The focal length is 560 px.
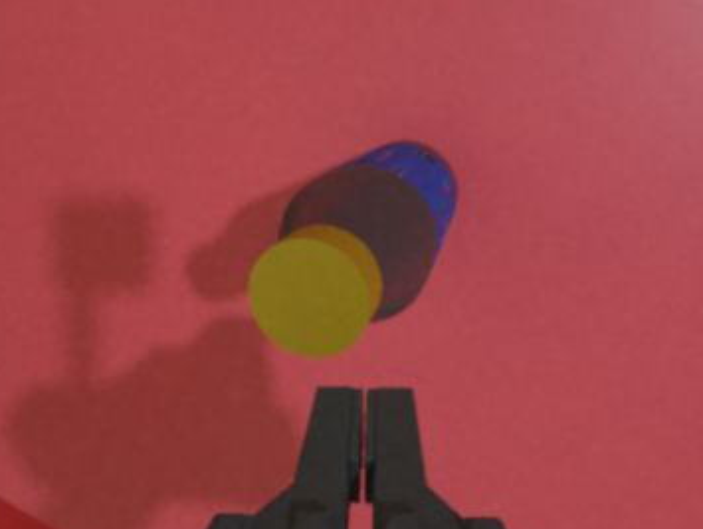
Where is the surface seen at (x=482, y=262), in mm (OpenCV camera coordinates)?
(61, -1, 256)

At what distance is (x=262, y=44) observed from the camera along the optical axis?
0.252 meters

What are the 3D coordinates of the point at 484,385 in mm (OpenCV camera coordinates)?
(67, 60, 275)

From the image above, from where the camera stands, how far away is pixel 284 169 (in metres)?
0.268

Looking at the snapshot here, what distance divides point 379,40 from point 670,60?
0.117m

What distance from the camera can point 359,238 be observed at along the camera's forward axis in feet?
0.463

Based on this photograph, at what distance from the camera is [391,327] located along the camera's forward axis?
27.8 cm

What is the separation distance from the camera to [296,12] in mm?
244

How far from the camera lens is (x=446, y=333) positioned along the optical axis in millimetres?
271

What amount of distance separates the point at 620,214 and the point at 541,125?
52 millimetres

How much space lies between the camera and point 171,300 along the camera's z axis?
1.009 feet

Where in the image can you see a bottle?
[335,268]

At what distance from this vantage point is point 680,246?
0.231 metres

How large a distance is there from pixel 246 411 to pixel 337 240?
21.4 centimetres

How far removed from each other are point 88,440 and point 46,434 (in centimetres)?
3.0
